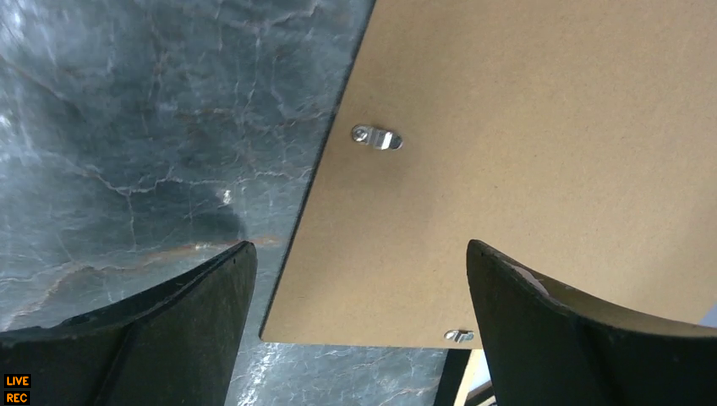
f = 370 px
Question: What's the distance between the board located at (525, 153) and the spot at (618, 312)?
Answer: Just about 4.8 inches.

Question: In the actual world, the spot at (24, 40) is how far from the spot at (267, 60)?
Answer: Straight line: 2.5 inches.

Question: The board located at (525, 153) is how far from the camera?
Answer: It's about 7.3 inches away.

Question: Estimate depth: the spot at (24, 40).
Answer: Maybe 3.7 inches.

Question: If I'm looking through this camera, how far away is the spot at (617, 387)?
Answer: About 2.4 inches.

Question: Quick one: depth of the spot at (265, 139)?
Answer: 5.5 inches, roughly.

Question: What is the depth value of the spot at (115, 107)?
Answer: It's roughly 4.4 inches from the lens.

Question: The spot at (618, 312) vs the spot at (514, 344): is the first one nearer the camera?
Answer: yes

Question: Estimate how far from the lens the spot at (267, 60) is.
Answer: Its depth is about 5.0 inches.

